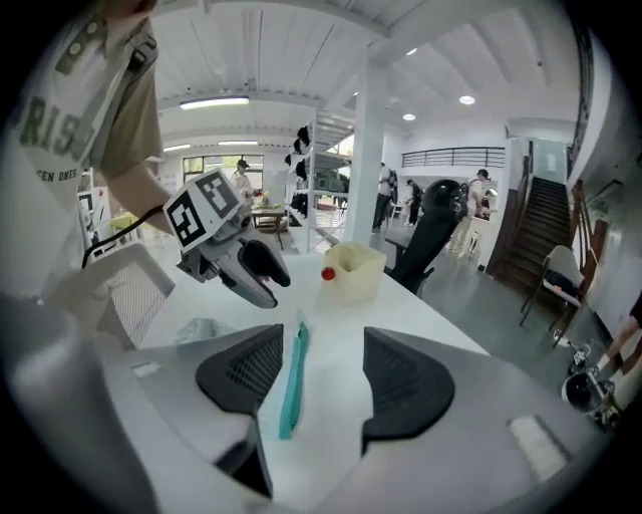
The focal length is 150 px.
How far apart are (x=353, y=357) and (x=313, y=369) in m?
0.07

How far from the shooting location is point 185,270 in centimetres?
16.7

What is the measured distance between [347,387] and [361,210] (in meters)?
1.56

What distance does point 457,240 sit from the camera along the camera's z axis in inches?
96.56

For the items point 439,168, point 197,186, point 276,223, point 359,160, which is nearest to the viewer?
point 197,186

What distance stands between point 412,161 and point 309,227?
571.3 centimetres

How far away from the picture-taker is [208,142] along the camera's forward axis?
3.33m

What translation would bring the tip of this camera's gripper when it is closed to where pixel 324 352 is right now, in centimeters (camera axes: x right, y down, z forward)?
(0.6, 10.3, 10.4)

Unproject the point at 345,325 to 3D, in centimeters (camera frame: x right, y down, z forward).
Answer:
(3.9, 13.7, 26.6)

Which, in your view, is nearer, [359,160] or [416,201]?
[359,160]

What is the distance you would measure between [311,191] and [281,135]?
3603 mm

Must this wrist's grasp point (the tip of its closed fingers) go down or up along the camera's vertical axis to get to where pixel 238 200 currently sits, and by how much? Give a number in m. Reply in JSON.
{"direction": "up", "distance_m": 0.124}

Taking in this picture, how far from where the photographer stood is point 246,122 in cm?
287.3

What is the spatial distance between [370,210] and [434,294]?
3.552ft

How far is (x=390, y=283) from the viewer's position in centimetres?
41.5

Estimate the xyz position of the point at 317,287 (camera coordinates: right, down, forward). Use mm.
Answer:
(-19, 87, 373)

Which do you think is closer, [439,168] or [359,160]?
[359,160]

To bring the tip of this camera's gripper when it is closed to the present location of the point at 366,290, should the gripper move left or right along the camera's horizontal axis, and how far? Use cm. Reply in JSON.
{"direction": "right", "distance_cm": 9.7}

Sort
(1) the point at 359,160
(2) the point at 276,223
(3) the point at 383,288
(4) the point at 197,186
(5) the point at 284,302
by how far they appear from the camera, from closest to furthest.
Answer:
(4) the point at 197,186
(5) the point at 284,302
(3) the point at 383,288
(1) the point at 359,160
(2) the point at 276,223

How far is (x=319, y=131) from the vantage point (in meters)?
1.65

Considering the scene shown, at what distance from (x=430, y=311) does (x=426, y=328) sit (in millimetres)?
67

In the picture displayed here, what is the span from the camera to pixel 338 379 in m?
0.17

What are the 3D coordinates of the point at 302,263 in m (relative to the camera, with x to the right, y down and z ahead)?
(-0.075, 0.035, 0.491)

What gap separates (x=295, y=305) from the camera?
30.6 cm

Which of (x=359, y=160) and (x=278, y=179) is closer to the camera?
(x=359, y=160)

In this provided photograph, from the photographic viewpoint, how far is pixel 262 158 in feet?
15.12

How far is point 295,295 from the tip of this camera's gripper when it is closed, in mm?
243
